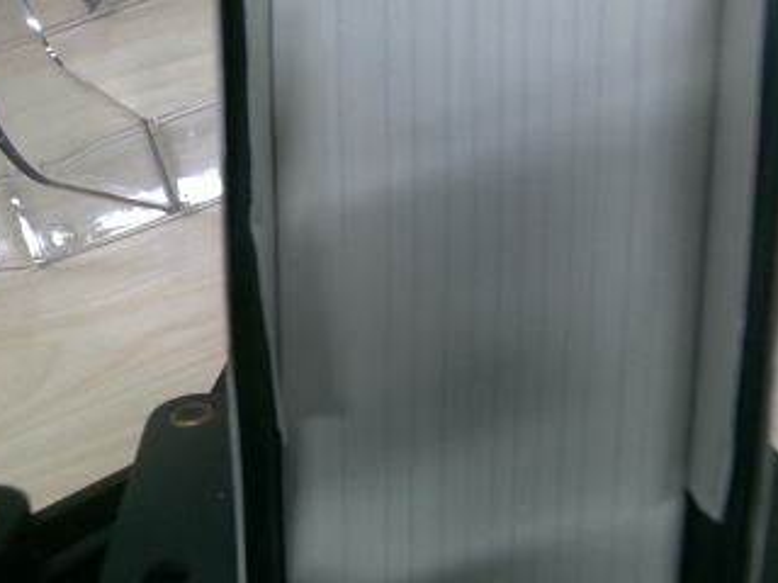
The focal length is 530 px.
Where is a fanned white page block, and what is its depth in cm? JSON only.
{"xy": [482, 188], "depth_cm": 5.6}
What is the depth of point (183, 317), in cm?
26.2
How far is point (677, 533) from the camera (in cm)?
6.1
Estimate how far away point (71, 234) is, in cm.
25.5
